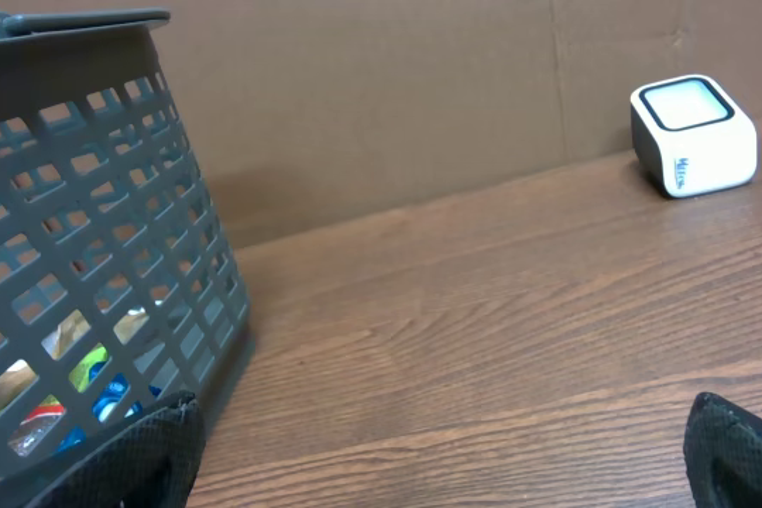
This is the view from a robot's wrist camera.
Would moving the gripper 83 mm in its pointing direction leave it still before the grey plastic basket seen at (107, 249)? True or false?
True
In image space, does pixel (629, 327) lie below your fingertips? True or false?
False
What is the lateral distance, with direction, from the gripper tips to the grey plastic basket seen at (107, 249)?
19.2 cm to the left
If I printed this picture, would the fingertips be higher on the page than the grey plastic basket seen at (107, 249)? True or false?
False
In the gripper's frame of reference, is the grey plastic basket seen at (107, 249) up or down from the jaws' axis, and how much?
4.1 cm down
